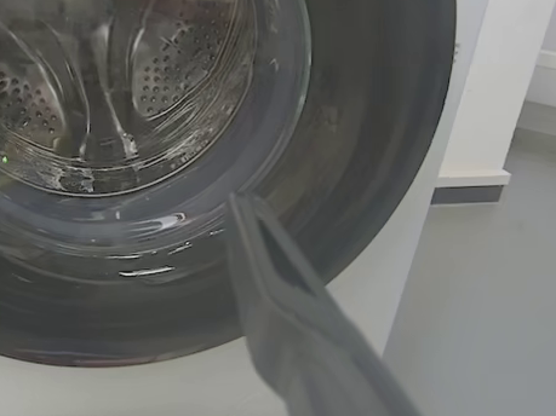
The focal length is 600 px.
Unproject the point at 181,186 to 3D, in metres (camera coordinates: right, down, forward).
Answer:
(-0.089, -0.019, 0.541)

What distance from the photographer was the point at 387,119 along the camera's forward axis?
480mm

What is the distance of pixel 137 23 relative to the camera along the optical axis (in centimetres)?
45.5

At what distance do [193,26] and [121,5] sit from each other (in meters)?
0.060

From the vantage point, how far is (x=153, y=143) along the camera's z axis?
0.516 metres

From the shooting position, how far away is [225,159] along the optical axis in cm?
54.2

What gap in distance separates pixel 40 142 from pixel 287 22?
0.227 m

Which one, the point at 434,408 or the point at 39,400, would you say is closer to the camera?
the point at 39,400

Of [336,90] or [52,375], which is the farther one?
[52,375]

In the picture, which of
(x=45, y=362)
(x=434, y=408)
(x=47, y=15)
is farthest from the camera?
(x=434, y=408)

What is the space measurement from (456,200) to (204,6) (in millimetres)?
1102

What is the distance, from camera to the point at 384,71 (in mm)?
462

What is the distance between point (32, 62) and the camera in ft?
1.449

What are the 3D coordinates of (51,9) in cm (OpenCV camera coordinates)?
(-17.0, -15.3, 42.3)

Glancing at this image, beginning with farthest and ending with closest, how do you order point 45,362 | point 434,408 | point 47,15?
1. point 434,408
2. point 45,362
3. point 47,15

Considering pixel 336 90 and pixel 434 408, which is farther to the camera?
pixel 434 408

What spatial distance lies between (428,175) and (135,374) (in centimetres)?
33.5

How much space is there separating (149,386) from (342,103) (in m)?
0.340

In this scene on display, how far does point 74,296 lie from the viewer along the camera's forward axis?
0.478 meters

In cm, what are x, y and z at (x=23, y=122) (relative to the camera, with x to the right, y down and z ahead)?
(-21.2, -7.1, 46.6)

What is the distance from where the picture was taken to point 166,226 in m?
0.527

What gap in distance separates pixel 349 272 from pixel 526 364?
0.516 metres

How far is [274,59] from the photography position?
1.590 ft
